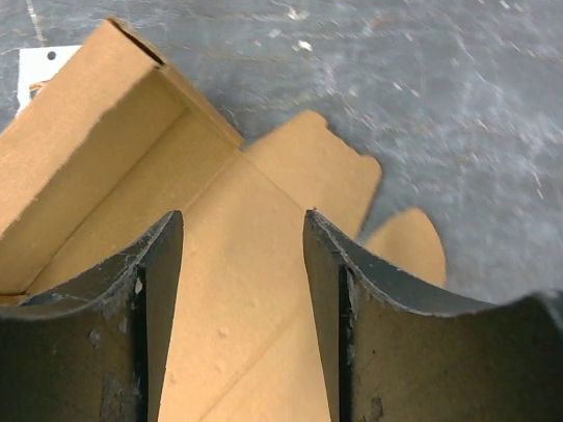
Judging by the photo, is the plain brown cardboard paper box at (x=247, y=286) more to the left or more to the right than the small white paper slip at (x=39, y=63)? right
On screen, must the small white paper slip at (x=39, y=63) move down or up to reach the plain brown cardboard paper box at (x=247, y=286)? down
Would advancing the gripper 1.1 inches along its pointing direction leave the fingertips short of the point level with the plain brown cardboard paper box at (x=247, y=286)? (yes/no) no
